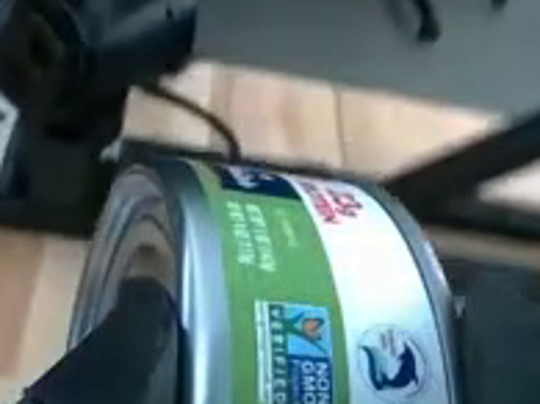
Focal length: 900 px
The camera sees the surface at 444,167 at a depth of 48 centimeters.
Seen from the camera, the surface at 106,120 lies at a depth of 45 centimeters.
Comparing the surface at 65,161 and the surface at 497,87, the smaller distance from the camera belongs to the surface at 65,161.
